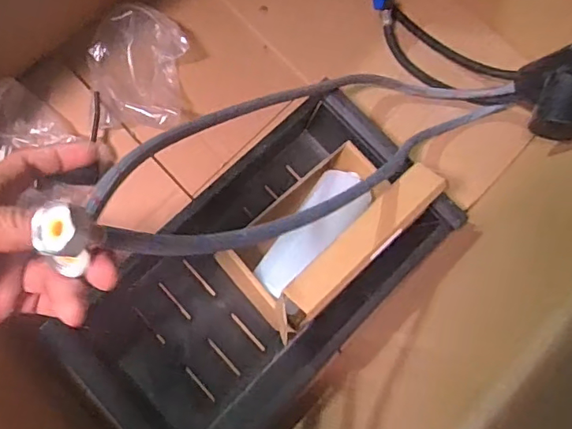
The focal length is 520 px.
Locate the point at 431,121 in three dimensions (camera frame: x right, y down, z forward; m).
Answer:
(0.156, -0.108, 0.648)

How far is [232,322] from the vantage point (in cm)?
54.3

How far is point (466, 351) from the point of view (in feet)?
1.44

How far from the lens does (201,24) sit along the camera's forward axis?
23.64 inches

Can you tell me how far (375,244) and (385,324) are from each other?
0.11m

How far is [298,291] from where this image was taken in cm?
44.9

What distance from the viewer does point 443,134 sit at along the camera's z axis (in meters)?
0.65

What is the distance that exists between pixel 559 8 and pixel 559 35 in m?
0.03

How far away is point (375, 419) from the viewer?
429 millimetres

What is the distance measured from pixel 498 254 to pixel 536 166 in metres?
0.14

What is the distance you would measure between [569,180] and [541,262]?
11.2 cm

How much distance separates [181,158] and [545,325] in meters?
0.35

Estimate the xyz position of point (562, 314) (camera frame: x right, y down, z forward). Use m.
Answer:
(0.175, 0.065, 0.403)

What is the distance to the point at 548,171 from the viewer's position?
1.908ft

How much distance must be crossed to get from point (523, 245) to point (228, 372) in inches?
11.38

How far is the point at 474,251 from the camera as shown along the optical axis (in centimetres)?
55.3

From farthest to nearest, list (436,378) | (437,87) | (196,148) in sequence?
(437,87)
(196,148)
(436,378)

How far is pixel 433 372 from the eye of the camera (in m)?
0.44

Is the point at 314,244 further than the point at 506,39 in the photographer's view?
No

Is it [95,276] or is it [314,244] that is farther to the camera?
[314,244]

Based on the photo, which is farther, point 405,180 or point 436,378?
point 405,180

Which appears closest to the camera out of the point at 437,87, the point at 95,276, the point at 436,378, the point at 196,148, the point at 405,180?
the point at 95,276

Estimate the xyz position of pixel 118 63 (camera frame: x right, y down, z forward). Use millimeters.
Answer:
(-185, -167, 540)
